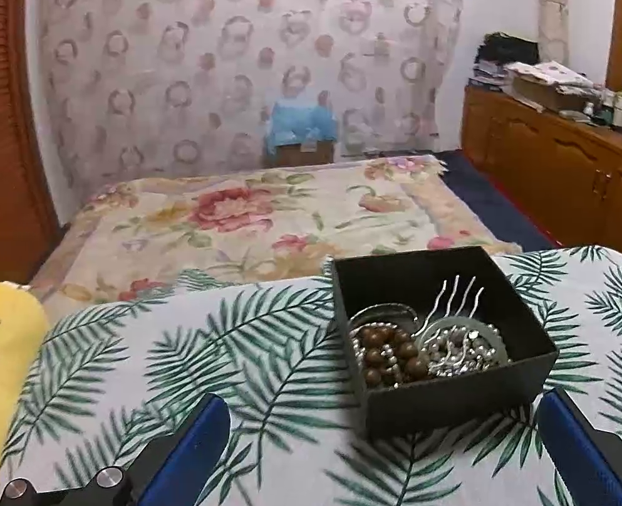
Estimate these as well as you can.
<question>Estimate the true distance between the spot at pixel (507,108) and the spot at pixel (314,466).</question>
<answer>Looks like 1979 millimeters.</answer>
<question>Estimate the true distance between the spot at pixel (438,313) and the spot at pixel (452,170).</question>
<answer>Looks like 1171 millimeters.</answer>
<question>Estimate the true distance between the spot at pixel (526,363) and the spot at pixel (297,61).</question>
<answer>Looks like 2004 millimeters.</answer>
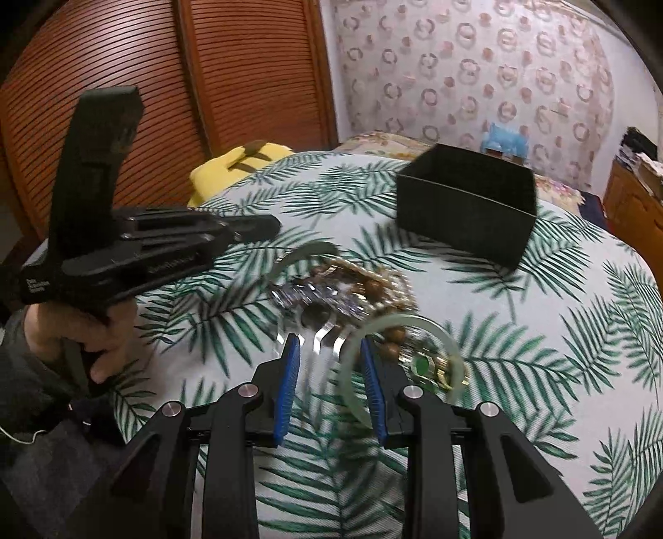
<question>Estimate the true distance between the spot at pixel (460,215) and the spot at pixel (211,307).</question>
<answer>Looks like 220 millimeters.</answer>
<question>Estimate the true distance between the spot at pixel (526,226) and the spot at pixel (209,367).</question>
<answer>Looks like 255 millimeters.</answer>
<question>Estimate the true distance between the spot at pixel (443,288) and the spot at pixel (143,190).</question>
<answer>Looks like 897 millimeters.</answer>
